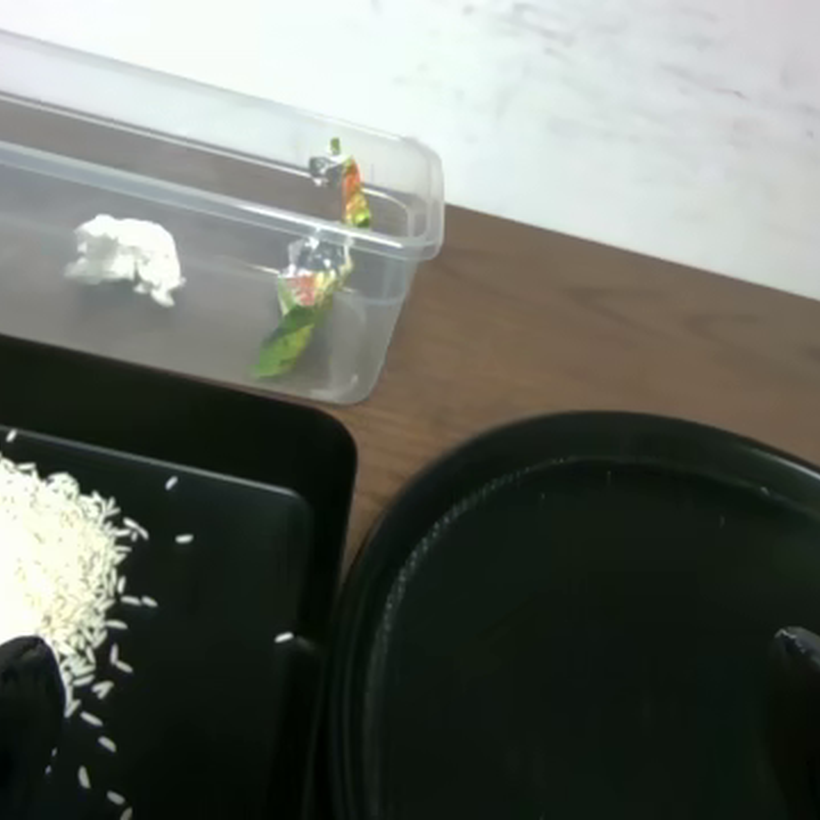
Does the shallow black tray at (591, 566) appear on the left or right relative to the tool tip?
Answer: Right
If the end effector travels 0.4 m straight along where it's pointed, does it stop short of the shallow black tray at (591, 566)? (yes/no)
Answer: No
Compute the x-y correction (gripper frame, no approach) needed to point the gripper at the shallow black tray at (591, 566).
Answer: Right 0.081 m, down 0.135 m
